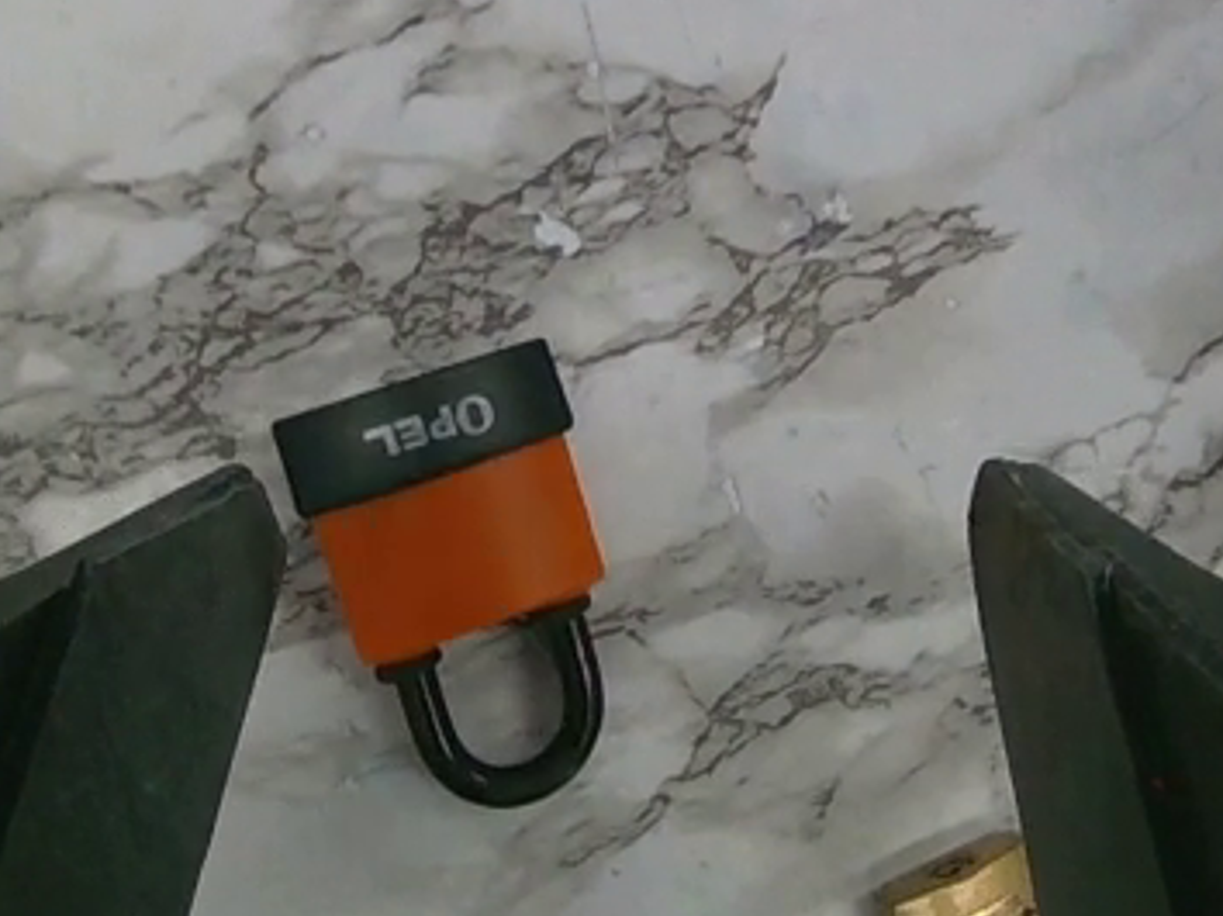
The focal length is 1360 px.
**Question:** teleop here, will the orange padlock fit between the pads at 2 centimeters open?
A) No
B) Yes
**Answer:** A

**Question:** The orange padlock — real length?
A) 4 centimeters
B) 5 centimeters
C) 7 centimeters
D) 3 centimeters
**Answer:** C

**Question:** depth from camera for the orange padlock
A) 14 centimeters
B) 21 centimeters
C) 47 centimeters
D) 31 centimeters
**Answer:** B

